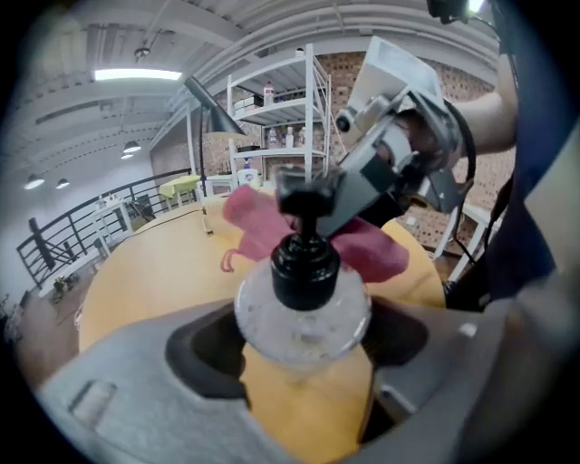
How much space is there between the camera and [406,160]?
2.84 inches

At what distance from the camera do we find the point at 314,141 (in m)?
1.469

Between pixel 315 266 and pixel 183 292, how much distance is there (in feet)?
0.769

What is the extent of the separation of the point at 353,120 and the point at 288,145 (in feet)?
4.179

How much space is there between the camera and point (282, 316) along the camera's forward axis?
0.249ft

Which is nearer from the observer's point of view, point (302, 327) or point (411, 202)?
point (302, 327)

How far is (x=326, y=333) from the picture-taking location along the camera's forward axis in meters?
0.070

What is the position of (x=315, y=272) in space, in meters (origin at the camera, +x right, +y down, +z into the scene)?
(0.010, 0.022, 0.069)

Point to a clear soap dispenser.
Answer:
(304, 312)

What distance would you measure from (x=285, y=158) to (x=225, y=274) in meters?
1.860

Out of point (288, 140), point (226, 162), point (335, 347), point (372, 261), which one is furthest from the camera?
point (226, 162)

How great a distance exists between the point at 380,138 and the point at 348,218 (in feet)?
0.181

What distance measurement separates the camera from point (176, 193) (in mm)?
1695

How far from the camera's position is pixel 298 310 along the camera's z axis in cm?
7.6

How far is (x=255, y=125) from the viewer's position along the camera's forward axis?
5.592 ft

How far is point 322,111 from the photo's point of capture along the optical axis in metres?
1.097

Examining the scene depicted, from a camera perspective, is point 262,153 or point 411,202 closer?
point 411,202

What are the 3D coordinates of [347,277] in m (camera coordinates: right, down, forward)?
(0.037, 0.035, 0.093)
